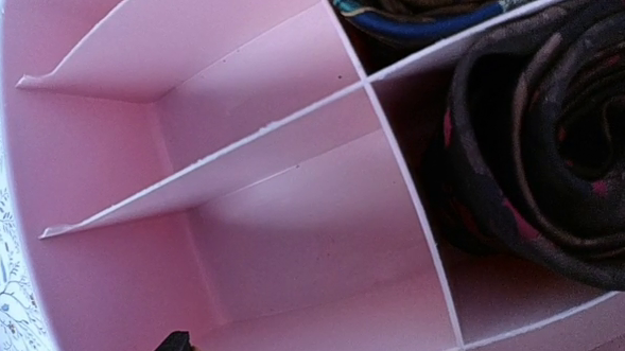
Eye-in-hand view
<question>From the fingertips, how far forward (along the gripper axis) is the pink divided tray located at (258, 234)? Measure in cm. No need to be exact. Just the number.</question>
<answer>6</answer>
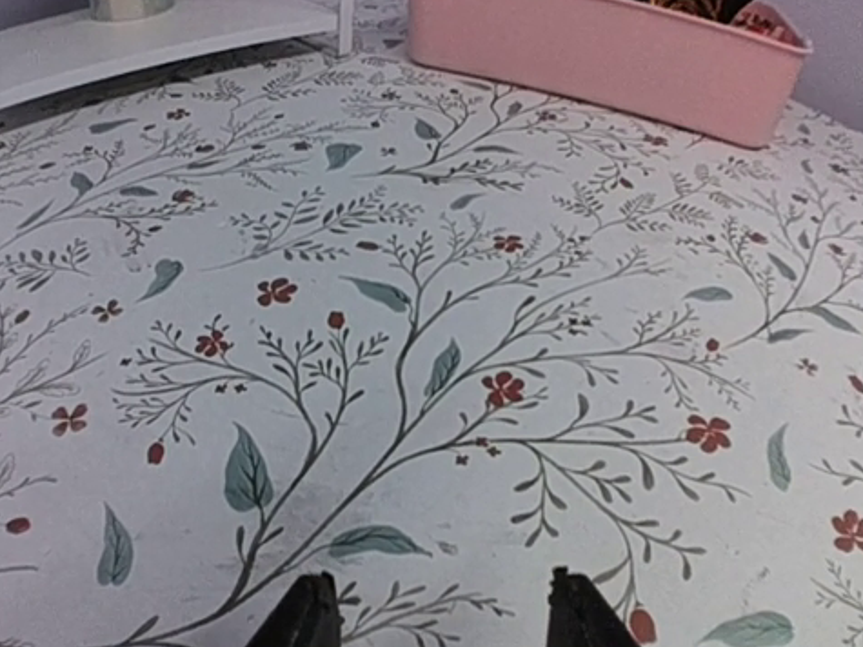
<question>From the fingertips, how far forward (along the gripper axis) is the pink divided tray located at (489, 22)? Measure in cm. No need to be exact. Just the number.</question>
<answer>39</answer>
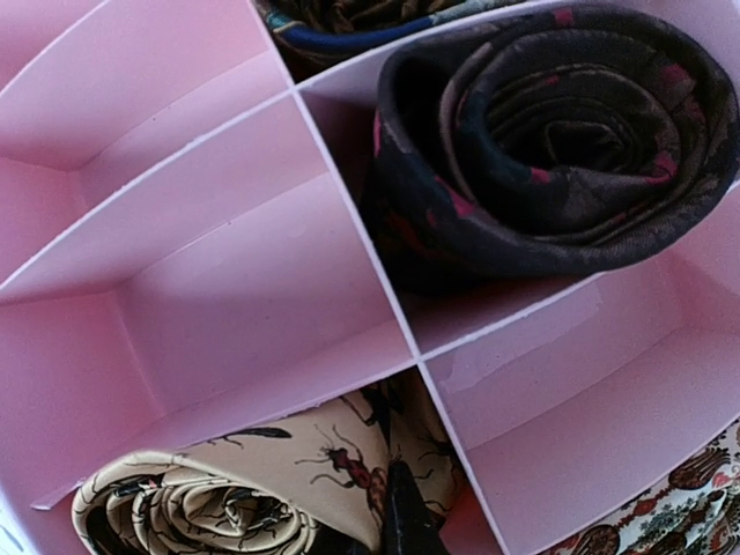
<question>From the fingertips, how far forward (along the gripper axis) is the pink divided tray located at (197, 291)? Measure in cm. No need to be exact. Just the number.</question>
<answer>6</answer>
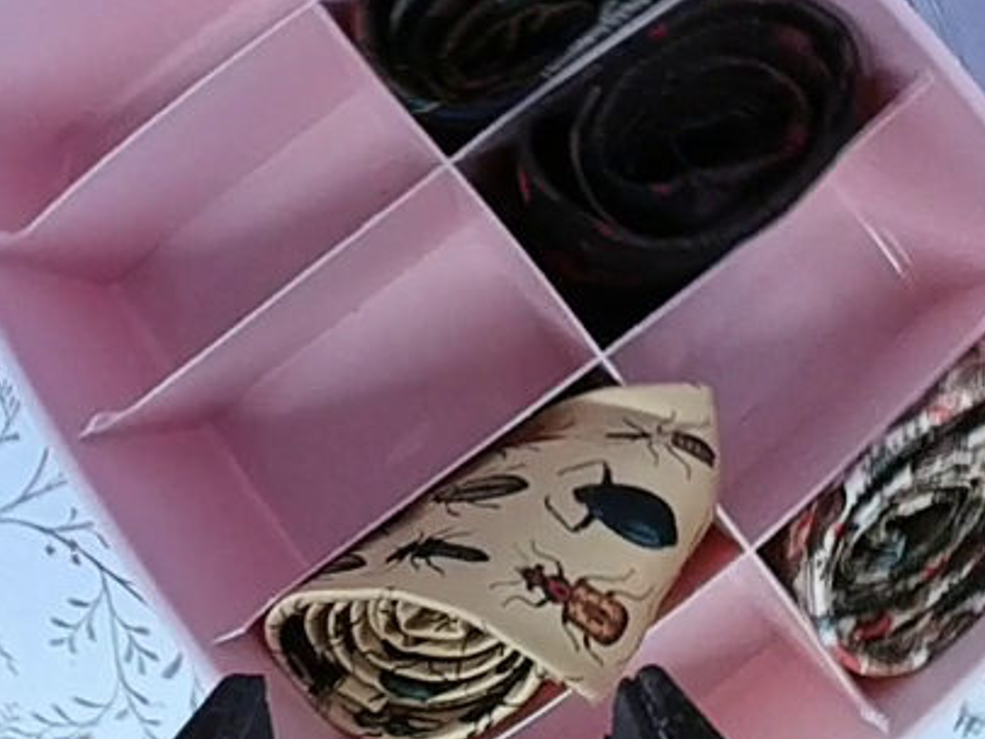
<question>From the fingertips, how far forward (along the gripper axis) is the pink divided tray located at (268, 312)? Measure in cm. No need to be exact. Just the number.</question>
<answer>12</answer>
